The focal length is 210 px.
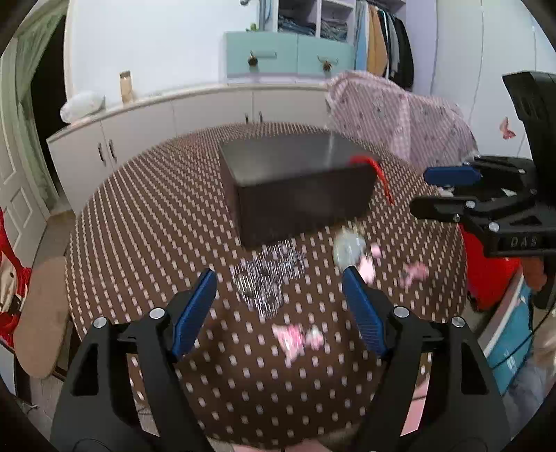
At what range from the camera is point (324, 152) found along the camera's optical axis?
0.621 feet

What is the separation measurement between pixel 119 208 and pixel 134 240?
0.259 ft

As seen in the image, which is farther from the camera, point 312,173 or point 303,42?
point 303,42

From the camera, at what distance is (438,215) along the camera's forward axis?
115mm

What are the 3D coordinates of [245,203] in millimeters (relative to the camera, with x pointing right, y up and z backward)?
(-24, 8, -151)

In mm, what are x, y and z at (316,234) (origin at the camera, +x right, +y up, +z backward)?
(34, -19, -200)

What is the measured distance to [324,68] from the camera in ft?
3.147

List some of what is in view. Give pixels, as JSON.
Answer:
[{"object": "chain", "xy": [269, 278]}]

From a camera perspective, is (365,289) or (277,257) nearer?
(365,289)

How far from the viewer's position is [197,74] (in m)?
1.073

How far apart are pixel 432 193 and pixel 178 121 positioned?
96.9 cm

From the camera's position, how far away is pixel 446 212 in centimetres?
11.0

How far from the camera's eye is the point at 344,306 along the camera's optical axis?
14.2 centimetres

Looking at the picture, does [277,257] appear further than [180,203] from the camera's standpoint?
No

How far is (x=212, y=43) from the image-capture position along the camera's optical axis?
963 mm

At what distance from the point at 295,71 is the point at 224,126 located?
29.54 inches

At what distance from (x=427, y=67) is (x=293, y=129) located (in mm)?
1324

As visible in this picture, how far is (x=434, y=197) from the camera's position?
0.393ft
